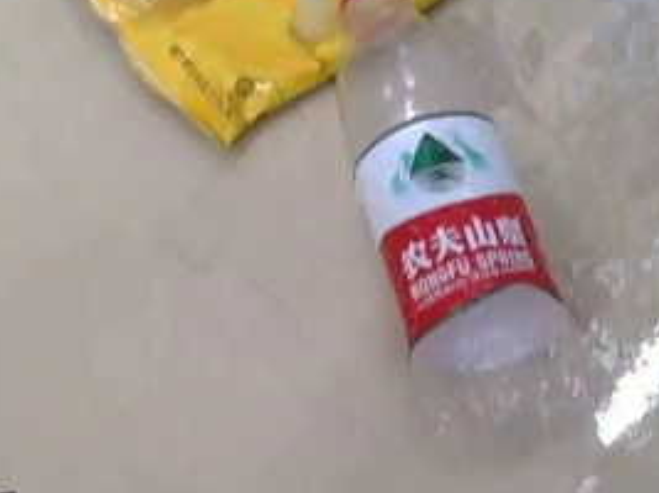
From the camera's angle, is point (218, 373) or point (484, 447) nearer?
point (484, 447)

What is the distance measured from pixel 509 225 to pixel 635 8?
0.157 m

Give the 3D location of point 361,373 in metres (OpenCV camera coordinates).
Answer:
(0.014, 0.055, 0.409)

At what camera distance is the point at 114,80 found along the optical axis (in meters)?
0.514

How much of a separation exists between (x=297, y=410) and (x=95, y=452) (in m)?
0.094

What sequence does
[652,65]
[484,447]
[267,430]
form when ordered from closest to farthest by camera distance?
[484,447] < [267,430] < [652,65]

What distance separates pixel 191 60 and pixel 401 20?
0.108 metres

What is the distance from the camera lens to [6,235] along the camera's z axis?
48.6 centimetres

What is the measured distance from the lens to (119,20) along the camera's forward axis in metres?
0.505

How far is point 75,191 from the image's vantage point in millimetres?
488

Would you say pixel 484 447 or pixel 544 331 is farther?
pixel 484 447

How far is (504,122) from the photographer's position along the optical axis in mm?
447

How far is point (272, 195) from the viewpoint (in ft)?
1.507

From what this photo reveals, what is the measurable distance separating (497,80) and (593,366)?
5.79 inches

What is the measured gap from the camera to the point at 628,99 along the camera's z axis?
0.437 metres

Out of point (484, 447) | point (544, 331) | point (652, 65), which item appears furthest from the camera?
point (652, 65)

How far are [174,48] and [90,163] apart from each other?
0.071 meters

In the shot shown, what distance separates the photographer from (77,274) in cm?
46.6

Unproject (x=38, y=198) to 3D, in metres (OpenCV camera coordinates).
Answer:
(-0.146, -0.023, 0.492)

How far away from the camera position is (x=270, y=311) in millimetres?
433

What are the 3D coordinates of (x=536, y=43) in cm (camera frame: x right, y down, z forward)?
(9.7, -9.4, 46.2)

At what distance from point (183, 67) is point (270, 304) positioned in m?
0.128
